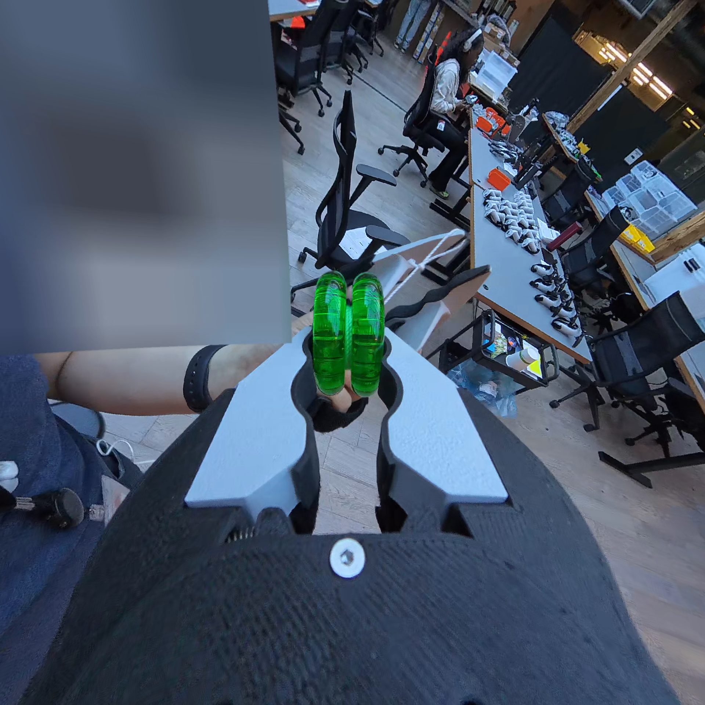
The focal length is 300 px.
closest between the green yoyo near column 347, row 333 and the spot at column 19, row 680 ... The green yoyo near column 347, row 333
camera range gap the spot at column 342, row 74 over the spot at column 439, row 292 ... 410 cm
true distance the spot at column 342, row 74 to the green yoyo near column 347, row 333 ... 582 cm
viewer distance to the spot at column 586, row 360 ... 150 cm
the spot at column 19, row 680 to the spot at column 527, row 393 dist ... 278 cm
